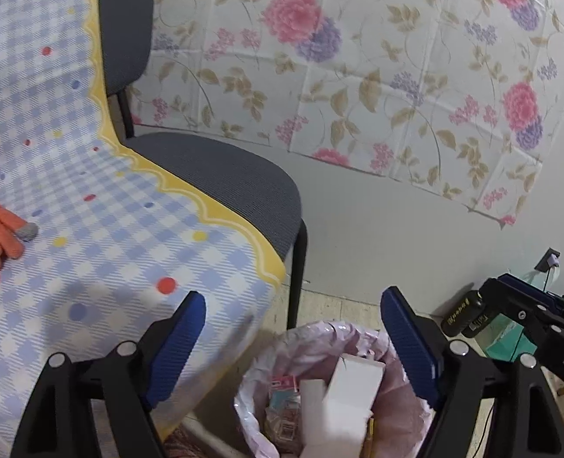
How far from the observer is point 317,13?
1.191 feet

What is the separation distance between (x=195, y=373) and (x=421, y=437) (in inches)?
12.47

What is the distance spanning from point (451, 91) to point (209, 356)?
1.830 feet

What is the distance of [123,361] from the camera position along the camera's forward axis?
0.07 metres

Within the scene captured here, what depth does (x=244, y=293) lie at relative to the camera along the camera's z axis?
206 millimetres

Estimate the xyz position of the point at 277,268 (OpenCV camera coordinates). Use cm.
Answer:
(-0.4, 3.4, 23.6)

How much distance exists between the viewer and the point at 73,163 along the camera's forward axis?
305 millimetres

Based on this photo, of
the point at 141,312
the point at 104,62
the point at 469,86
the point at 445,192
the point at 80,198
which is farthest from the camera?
the point at 445,192

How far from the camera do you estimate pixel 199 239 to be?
219 mm

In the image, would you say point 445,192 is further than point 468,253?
No

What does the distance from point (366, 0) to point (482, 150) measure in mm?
382

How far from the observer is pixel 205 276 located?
0.642 ft

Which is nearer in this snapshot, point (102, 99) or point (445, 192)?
point (102, 99)

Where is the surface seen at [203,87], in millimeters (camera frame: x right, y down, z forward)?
(-166, -292, 486)

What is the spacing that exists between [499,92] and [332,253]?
0.56 metres

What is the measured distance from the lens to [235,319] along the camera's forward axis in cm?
19.8

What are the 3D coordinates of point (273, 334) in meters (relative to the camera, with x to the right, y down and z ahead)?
(-0.022, 0.272, 0.655)

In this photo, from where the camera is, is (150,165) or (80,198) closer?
(80,198)

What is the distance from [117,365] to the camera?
63 millimetres

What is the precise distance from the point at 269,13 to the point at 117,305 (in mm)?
505

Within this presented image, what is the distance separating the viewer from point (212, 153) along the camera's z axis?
343 millimetres

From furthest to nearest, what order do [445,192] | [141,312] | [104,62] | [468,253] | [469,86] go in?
[468,253] → [445,192] → [469,86] → [104,62] → [141,312]

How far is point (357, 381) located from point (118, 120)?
0.59 m
